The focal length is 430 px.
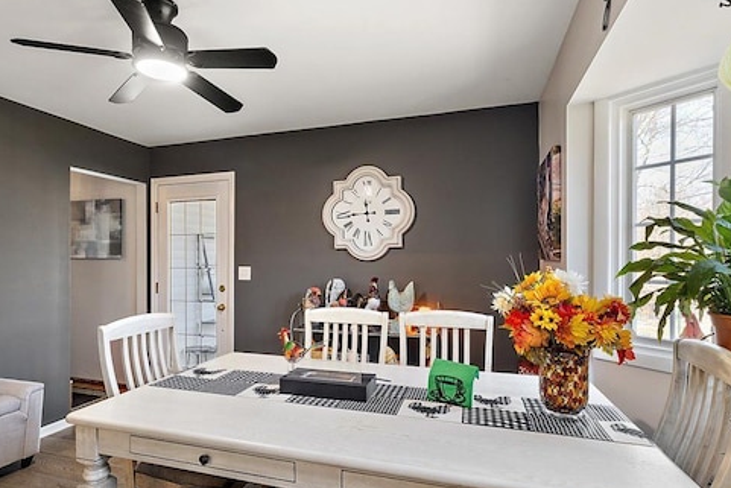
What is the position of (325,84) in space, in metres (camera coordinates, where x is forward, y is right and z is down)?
(2.80, -0.26, -1.00)

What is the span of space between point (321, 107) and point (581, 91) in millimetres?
1710

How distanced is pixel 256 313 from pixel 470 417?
273cm

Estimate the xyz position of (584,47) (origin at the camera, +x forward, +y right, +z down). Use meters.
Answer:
(1.98, 0.93, -0.83)

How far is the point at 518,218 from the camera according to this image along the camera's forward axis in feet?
10.7

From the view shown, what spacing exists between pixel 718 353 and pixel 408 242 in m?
2.36

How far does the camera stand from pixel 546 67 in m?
2.65

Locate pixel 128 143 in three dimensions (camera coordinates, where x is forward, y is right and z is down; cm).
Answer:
(391, -219, -92)

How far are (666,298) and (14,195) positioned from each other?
372 centimetres

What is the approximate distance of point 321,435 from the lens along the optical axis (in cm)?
119

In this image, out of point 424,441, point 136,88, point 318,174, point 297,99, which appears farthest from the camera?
point 318,174

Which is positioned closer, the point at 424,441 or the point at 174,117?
the point at 424,441

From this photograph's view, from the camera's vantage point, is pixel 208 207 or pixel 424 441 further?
pixel 208 207

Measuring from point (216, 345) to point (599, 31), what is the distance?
139 inches

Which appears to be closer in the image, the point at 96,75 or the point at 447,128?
the point at 96,75

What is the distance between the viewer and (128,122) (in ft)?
11.2

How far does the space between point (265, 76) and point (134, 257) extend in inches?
96.6

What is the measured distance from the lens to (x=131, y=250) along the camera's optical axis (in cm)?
409

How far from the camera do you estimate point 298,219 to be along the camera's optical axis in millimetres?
3705

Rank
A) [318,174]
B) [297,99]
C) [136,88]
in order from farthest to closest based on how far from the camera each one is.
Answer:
1. [318,174]
2. [297,99]
3. [136,88]

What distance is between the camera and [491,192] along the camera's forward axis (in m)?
3.30

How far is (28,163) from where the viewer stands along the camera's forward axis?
3.00 m

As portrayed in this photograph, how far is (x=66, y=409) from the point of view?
3.18 meters
